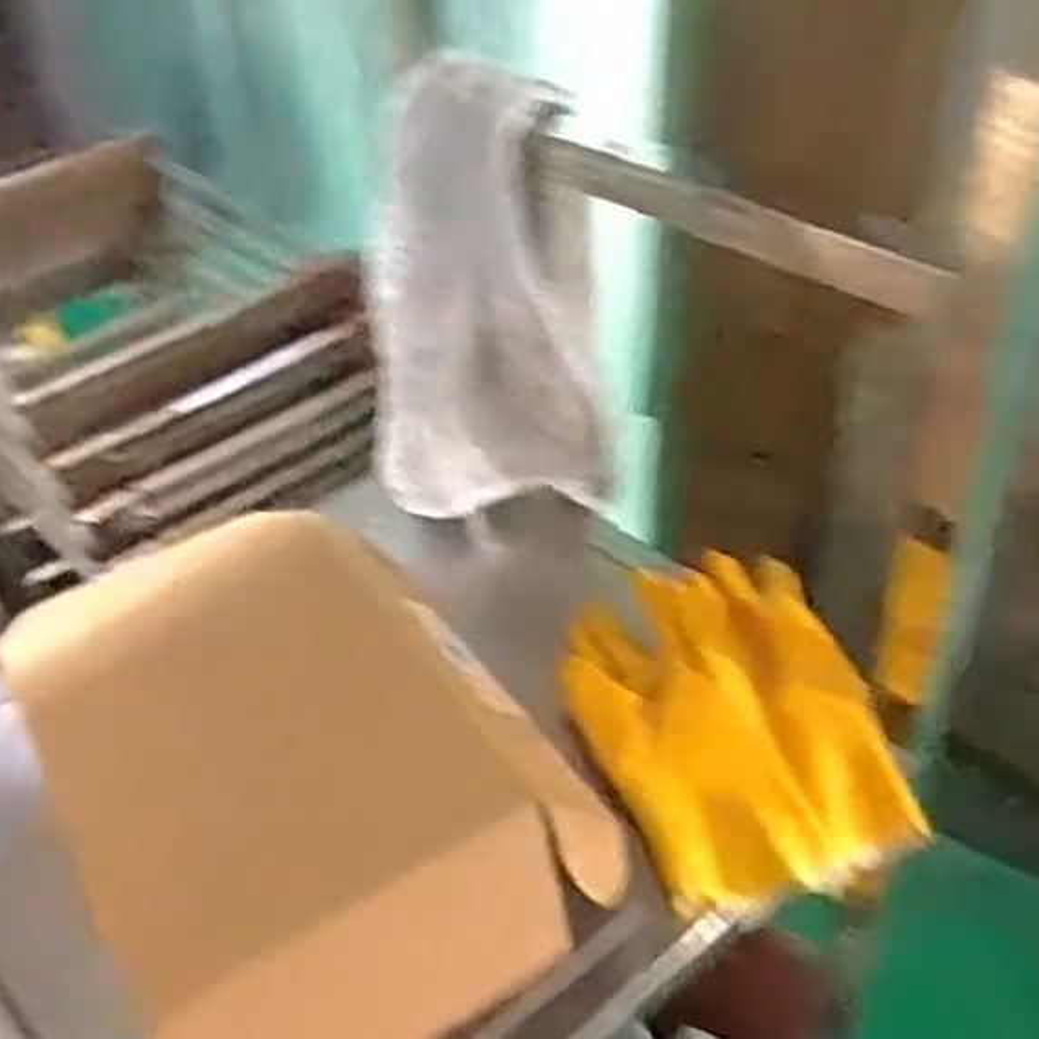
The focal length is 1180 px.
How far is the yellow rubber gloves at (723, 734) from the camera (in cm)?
83.2
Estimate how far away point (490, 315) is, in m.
0.899
